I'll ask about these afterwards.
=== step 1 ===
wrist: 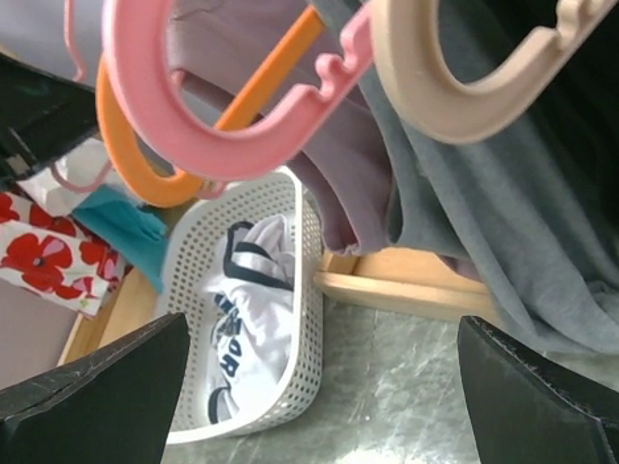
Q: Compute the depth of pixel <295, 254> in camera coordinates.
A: Roughly 59.8 cm.
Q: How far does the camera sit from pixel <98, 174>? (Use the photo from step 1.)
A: Maybe 57.7 cm.
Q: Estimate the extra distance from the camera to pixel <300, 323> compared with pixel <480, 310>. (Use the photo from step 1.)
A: Looks like 8.4 cm.
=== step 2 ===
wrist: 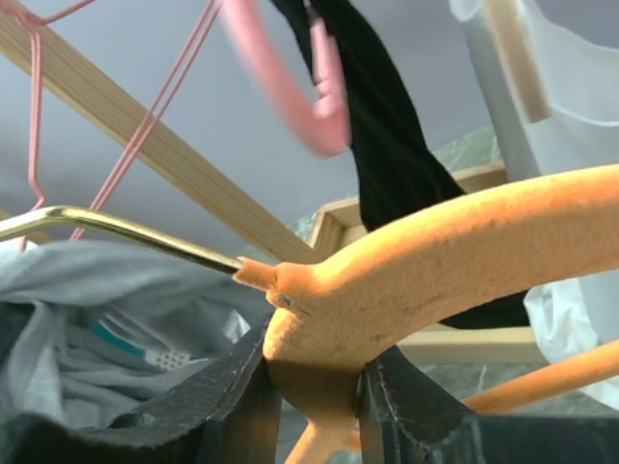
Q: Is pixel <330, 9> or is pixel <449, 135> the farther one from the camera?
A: Pixel <449, 135>, I'd say.
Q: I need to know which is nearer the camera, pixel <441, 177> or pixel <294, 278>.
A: Pixel <294, 278> is nearer the lens.
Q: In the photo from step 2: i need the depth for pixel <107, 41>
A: I'd say 72.3 cm.
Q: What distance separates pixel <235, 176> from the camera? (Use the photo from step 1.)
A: 17.0 cm or so.
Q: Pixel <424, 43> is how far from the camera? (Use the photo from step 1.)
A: Estimated at 12.4 cm.
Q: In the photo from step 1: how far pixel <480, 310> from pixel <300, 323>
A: Straight line: 19.1 cm.
